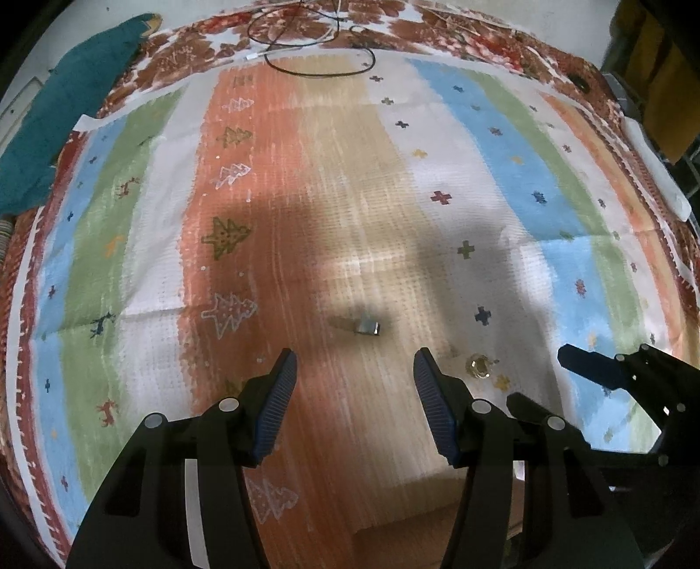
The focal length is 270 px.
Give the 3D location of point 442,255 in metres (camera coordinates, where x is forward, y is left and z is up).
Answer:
(0.208, -0.070, 0.027)

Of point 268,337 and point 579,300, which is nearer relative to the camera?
point 268,337

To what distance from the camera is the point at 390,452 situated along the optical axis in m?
0.157

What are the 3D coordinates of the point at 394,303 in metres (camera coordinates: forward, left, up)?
(0.193, -0.029, -0.011)

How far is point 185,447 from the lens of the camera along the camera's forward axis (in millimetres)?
60

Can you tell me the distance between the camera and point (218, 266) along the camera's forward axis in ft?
0.621

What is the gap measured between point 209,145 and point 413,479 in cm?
36.0

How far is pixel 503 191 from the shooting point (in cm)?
24.2

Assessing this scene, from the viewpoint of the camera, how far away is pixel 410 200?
0.225 m

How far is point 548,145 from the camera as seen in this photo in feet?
0.987

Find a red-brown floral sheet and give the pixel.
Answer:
(481, 47)

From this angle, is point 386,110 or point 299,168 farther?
point 386,110

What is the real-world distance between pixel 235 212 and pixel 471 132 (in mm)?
288

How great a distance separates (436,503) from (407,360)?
0.380 feet

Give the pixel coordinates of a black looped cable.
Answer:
(323, 66)

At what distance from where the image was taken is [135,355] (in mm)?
156

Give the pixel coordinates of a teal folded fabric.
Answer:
(57, 128)

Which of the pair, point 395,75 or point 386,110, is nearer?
point 386,110

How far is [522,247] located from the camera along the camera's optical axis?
21.7 cm

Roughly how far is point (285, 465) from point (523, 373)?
0.193 meters
